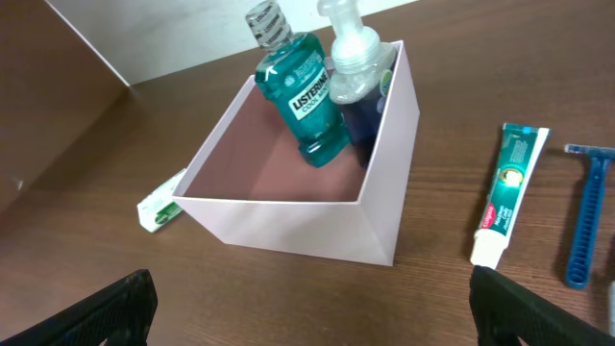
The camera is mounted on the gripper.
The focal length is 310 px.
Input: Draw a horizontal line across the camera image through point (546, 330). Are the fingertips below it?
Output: No
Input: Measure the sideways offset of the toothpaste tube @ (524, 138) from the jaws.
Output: 18.8 cm right
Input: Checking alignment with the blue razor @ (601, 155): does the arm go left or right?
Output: Right
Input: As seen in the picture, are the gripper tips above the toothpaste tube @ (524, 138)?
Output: No
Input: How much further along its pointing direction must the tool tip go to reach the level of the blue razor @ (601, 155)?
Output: Approx. 14.4 cm
